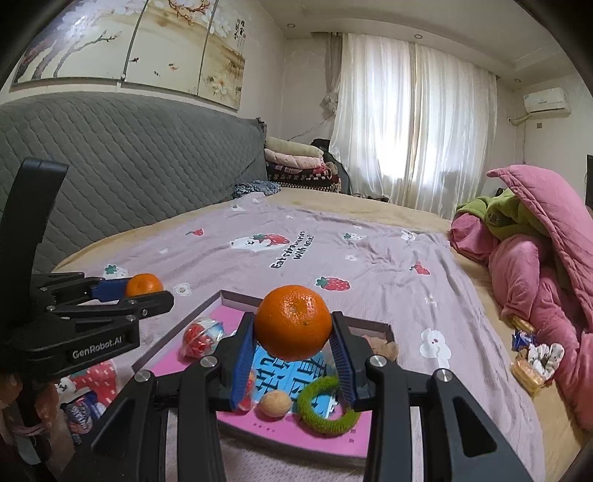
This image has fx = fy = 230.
Prompt: Less than 1.1 m from the camera: is that where the point at (253, 138) is? Yes or no?
Response: No

Prompt: Is the point at (150, 114) or is the point at (251, 67) the farther one from the camera?
Response: point at (251, 67)

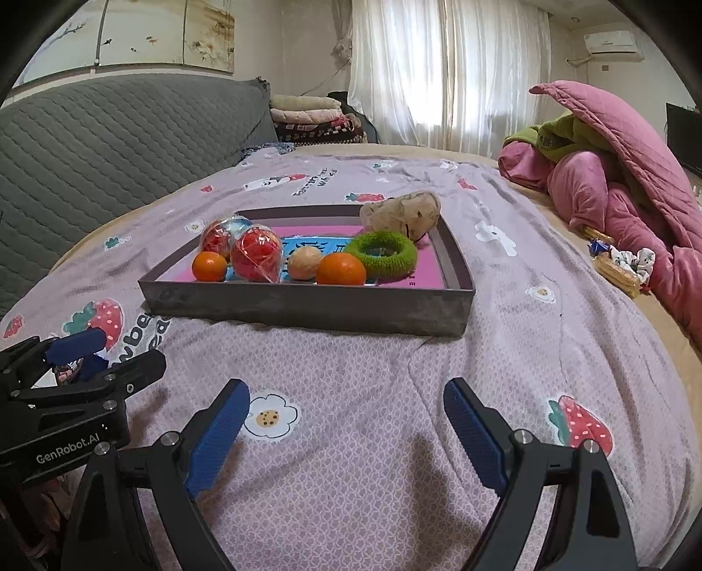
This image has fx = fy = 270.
Prompt: Less than 0.09 m from the camera: is that where the point at (408, 374) is? Yes or no?
Response: No

Prompt: Is the point at (361, 115) or is the point at (558, 394) the farther one from the camera?
Response: point at (361, 115)

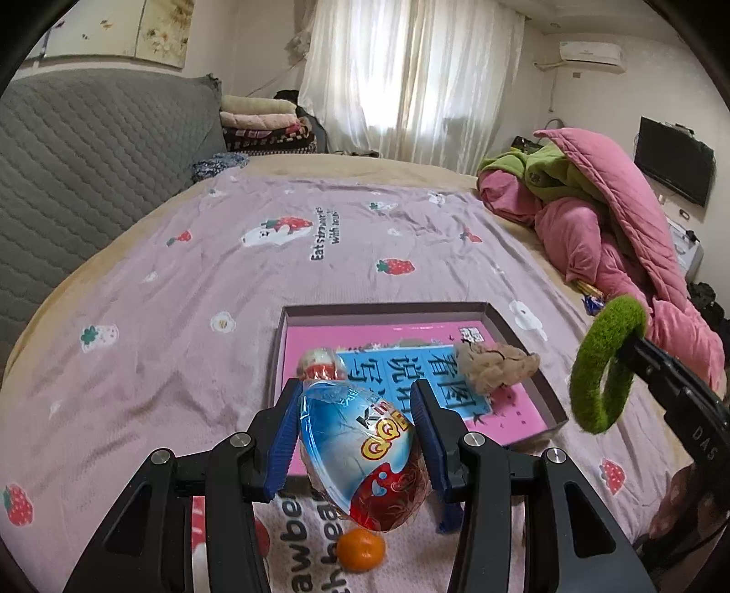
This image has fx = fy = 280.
Prompt: Less than 3.5 m from the camera: is that where the point at (439, 122) is? Yes or no?
Response: Yes

Prompt: Is the point at (336, 74) or is the point at (245, 357) the farther one from the camera?
Response: point at (336, 74)

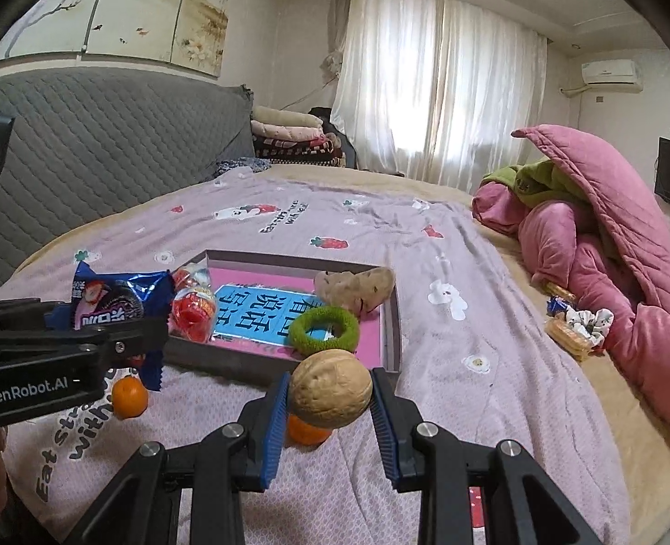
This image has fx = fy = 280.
Prompt: Less than 0.41 m from the camera: is that where the point at (527, 250) is? Yes or no?
Response: No

Prompt: Is the point at (189, 93) or is the point at (117, 305) the farther one from the camera?
Response: point at (189, 93)

